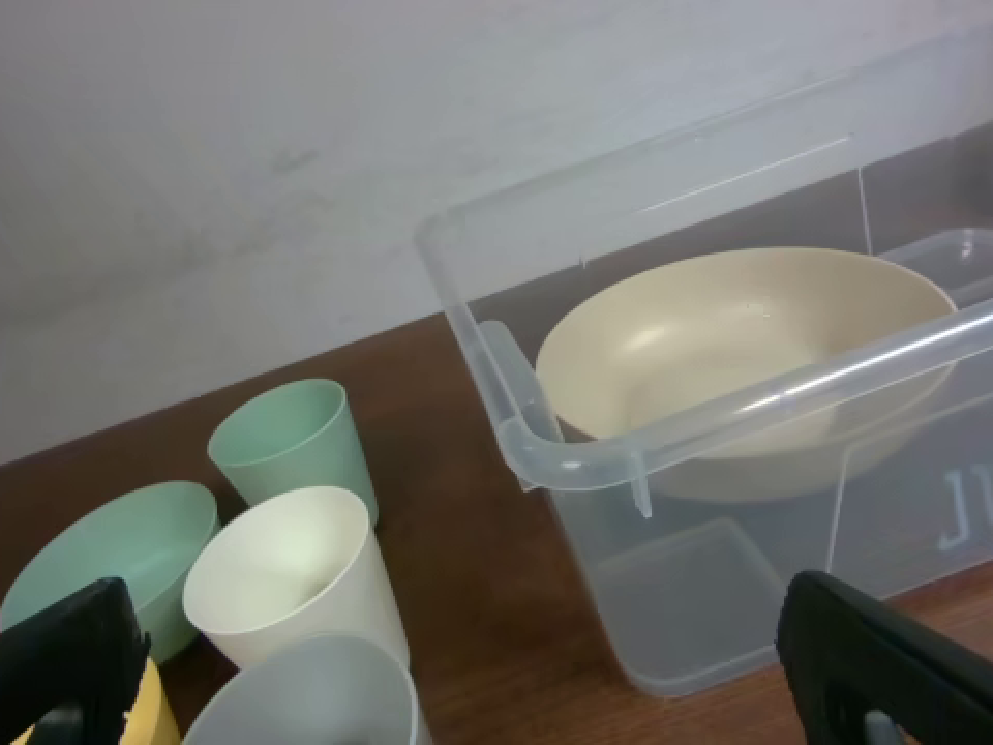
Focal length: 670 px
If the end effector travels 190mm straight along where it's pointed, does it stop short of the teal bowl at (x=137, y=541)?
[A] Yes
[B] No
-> [A]
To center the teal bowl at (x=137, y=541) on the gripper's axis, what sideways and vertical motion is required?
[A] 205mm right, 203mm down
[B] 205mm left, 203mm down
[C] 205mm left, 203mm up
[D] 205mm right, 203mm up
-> [B]
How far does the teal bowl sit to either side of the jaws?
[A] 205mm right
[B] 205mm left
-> [B]
